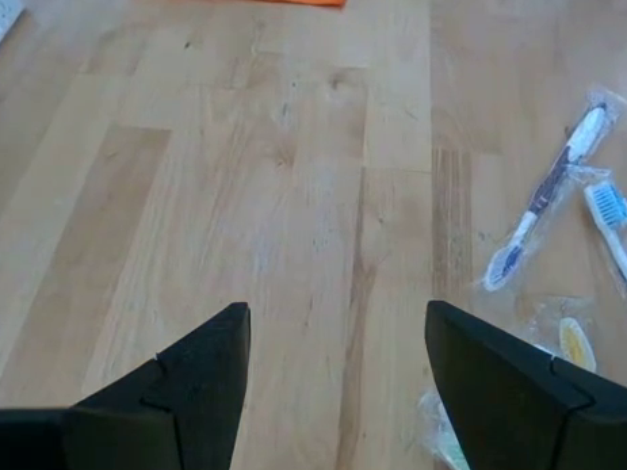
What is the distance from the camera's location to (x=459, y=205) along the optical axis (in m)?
0.286

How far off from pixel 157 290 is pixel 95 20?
0.272m

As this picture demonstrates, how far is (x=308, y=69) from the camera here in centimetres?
34.7

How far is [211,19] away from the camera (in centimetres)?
37.7

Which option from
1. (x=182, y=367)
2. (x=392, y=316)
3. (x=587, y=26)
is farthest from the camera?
(x=587, y=26)

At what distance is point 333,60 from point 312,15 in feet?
0.196

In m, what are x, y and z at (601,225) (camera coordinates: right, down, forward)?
(0.174, -0.006, 0.271)

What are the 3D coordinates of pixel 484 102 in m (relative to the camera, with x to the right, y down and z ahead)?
(0.126, -0.098, 0.331)

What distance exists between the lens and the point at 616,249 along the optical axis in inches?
10.48

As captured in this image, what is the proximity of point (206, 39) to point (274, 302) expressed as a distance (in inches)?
9.49

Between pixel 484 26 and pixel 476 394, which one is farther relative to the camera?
pixel 484 26

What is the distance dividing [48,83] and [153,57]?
86mm

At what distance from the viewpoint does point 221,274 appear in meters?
0.261

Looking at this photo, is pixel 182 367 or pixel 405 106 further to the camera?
pixel 405 106

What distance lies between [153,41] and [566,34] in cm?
34.3

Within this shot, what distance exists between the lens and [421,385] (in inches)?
9.08

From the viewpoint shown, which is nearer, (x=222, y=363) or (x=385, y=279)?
(x=222, y=363)

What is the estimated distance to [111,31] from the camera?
0.370 m

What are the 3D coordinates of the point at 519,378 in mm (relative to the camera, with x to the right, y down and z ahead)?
(32, 22, 69)

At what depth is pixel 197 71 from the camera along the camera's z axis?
13.64 inches

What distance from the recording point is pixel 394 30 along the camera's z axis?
1.213 ft

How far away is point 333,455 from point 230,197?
16.6cm

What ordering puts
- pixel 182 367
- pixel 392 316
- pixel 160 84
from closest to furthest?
pixel 182 367
pixel 392 316
pixel 160 84
